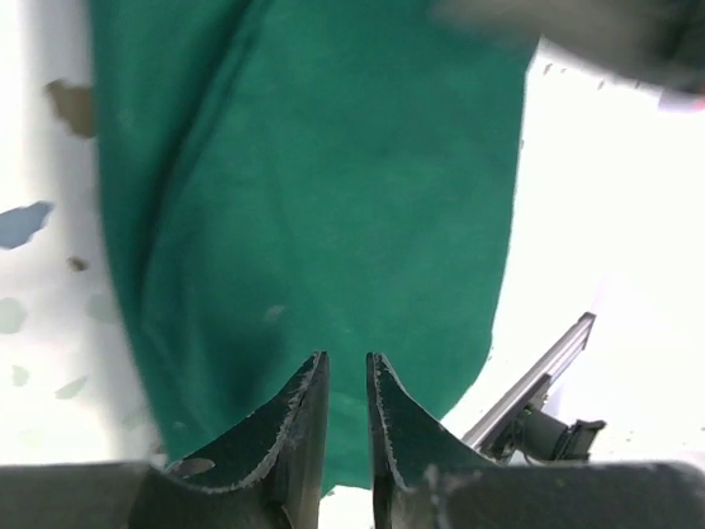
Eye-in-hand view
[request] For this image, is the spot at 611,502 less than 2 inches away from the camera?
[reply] Yes
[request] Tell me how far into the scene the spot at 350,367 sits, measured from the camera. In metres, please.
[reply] 0.216 metres
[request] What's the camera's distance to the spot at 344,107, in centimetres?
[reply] 19.0 centimetres
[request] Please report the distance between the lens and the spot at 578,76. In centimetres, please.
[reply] 42.1 centimetres
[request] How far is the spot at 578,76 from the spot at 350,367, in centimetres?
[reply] 35.2 centimetres
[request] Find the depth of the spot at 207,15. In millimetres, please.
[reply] 144 millimetres
